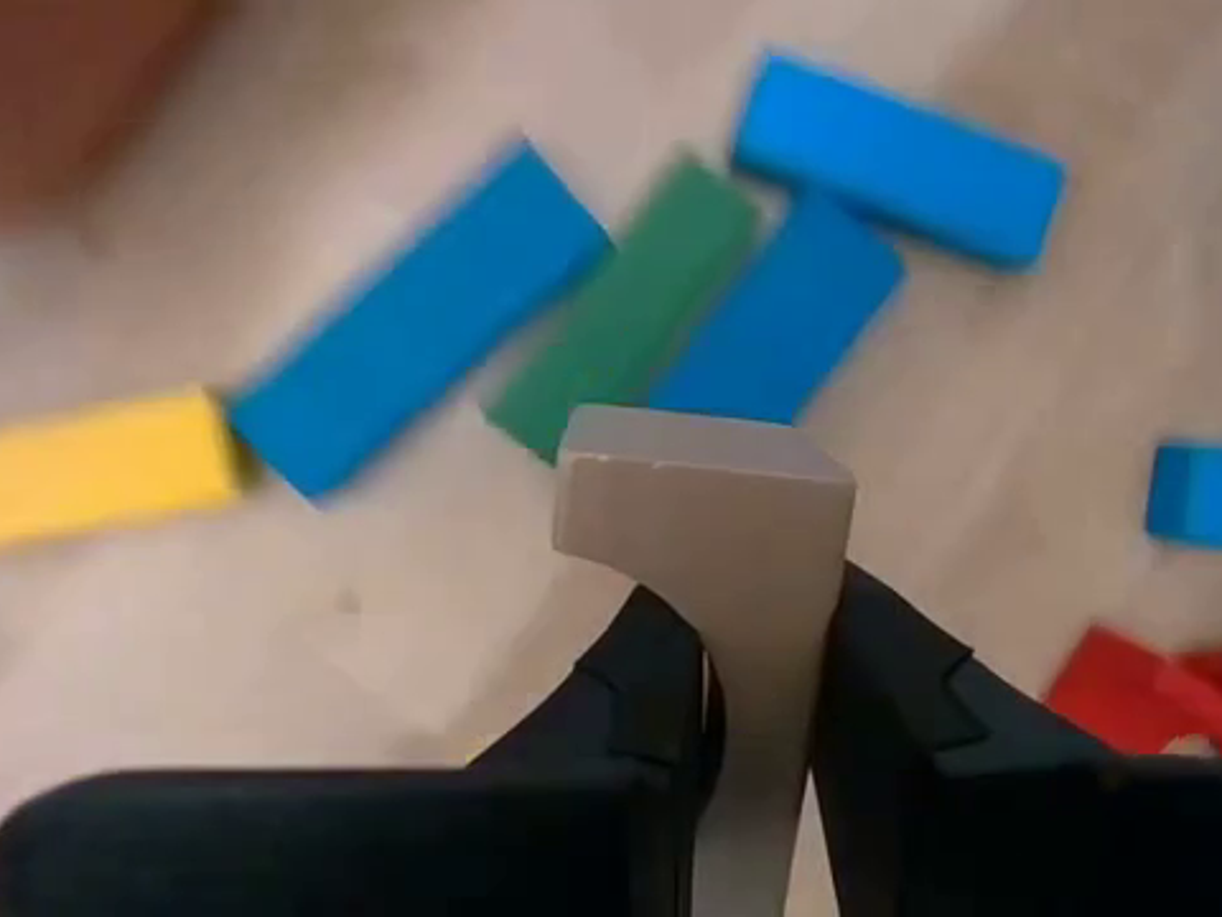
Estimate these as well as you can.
the blue bar located at (515, 240) major axis length: 4 in.
estimated width of the blue bar located at (515, 240): 1 in.
